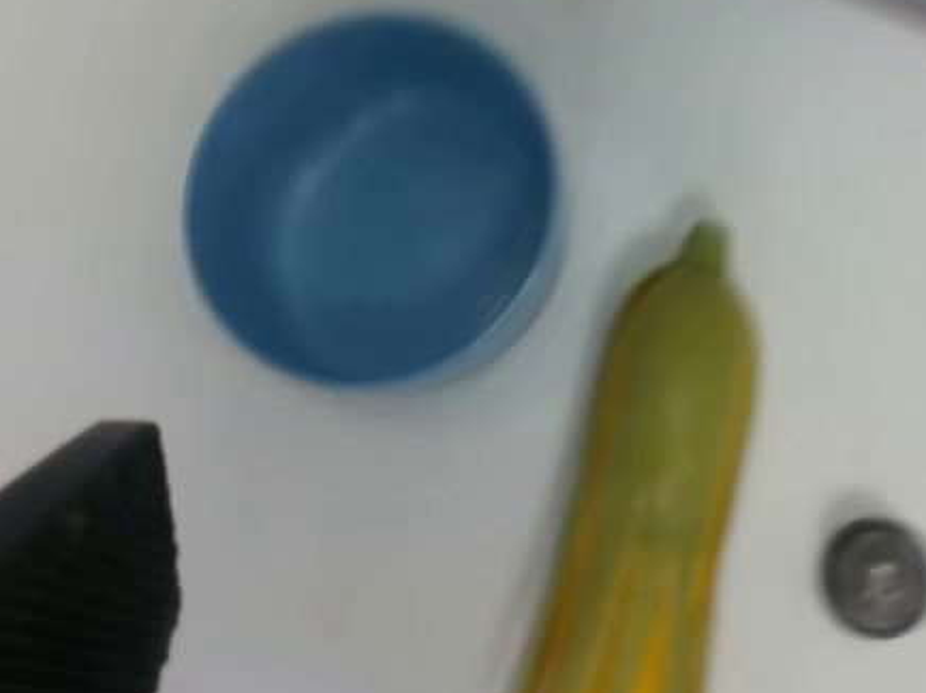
The camera depth at the corn is 38.2 cm.
The estimated depth of the bowl from the camera is 44.8 cm.
The bowl has a width of 11.9 cm.
